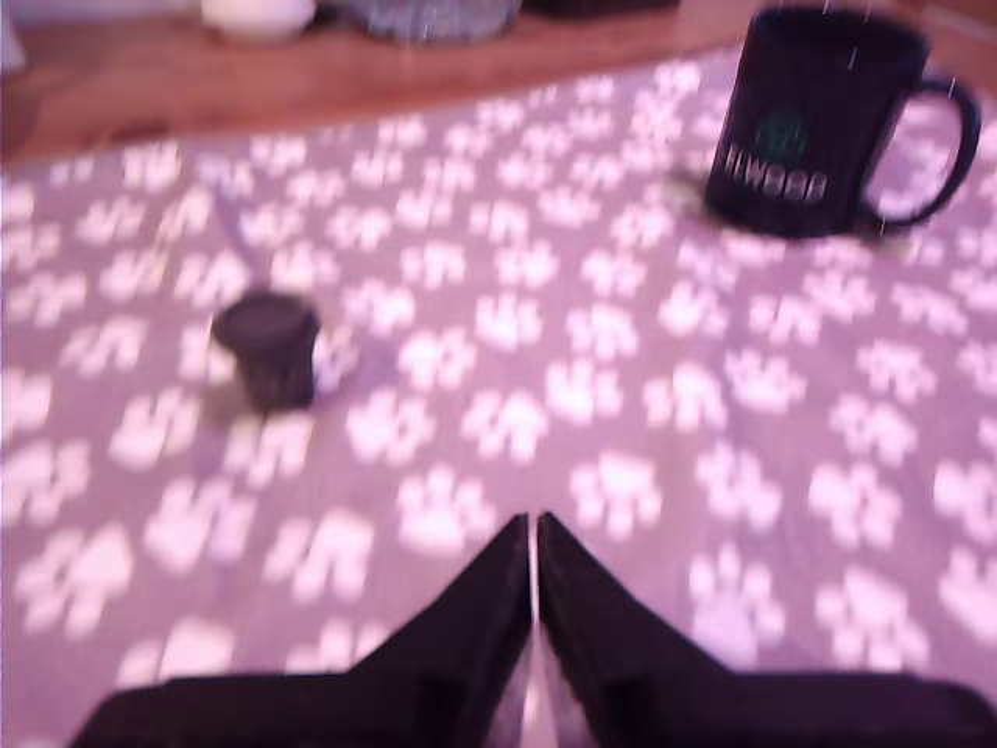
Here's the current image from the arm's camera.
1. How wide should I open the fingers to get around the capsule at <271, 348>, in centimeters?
Somewhere near 3.1 cm.
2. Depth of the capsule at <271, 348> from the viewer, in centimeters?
Somewhere near 23.2 cm.
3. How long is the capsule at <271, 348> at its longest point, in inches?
Roughly 1.8 in.
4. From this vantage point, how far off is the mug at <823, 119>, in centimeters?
It's about 32.3 cm away.
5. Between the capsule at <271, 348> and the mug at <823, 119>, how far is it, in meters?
Close to 0.262 m.
